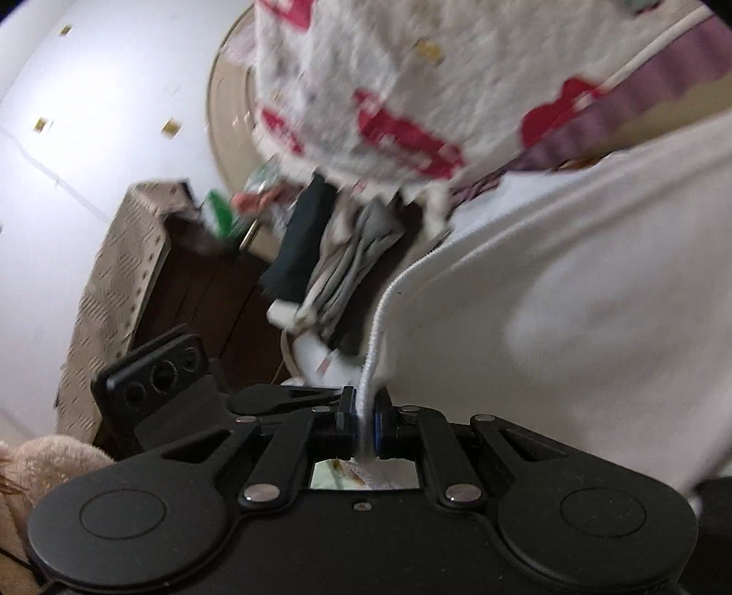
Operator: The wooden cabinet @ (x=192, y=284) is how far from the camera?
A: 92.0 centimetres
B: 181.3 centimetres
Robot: A
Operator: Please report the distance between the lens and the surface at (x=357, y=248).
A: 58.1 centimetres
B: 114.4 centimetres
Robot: A
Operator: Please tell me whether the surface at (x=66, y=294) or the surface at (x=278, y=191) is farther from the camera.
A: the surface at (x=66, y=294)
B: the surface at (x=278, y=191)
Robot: A
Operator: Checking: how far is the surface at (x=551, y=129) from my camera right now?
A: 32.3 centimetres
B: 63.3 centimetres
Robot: A
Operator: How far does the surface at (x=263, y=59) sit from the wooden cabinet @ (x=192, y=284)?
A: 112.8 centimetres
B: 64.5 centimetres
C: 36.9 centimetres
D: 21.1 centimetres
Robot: B
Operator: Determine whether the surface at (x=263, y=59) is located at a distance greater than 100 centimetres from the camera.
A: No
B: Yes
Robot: A
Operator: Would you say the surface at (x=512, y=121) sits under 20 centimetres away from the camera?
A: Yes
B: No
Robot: B
